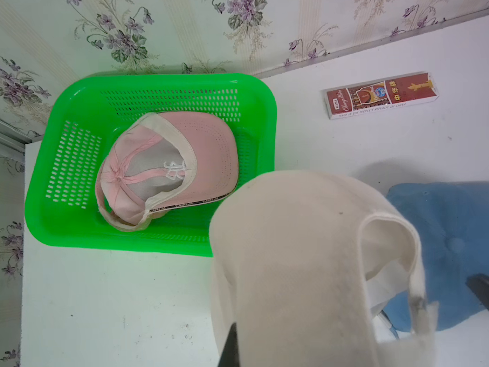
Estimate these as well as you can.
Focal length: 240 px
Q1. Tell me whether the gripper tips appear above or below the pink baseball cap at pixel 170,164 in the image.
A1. Below.

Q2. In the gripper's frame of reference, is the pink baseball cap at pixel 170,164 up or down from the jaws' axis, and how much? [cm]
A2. 5.4 centimetres down.

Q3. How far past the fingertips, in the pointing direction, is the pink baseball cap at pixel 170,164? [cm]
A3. Approx. 34.9 centimetres.

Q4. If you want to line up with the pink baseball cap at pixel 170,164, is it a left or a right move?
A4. Left.

